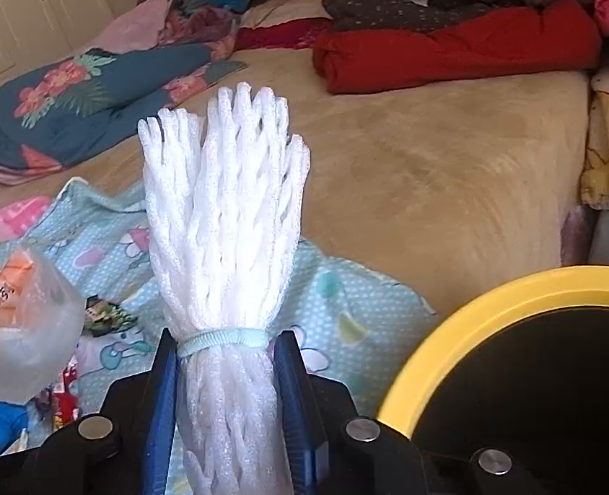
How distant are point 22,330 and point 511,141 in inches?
20.79

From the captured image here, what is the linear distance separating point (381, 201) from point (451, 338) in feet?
0.709

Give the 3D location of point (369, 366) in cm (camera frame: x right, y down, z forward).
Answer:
(4.6, 8.1, 29.7)

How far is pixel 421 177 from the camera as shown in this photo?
464 mm

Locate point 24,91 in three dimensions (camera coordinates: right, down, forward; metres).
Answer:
(-0.704, -0.405, 0.917)

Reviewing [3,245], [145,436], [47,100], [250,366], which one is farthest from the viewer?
[47,100]

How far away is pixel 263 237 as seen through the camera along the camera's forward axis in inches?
4.48

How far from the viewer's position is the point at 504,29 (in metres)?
0.607

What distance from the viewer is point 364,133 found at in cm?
59.6

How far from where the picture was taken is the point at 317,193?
499 millimetres

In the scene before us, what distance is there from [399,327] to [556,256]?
1.357 ft

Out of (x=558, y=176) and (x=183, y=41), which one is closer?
(x=558, y=176)

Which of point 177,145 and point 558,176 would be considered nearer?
point 177,145

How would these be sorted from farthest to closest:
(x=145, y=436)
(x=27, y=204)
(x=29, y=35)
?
(x=29, y=35) > (x=27, y=204) > (x=145, y=436)

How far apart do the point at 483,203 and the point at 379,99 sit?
324mm

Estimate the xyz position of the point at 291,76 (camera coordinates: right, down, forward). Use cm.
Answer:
(-2.1, -37.1, 92.0)

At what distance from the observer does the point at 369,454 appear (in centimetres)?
7.2

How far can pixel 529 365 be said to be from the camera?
272 mm

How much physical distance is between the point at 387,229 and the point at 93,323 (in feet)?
0.932

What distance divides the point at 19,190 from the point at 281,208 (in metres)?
0.975

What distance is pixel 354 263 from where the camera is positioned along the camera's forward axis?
38.0cm

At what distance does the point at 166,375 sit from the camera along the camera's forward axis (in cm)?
9.5

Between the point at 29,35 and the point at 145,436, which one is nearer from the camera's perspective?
the point at 145,436
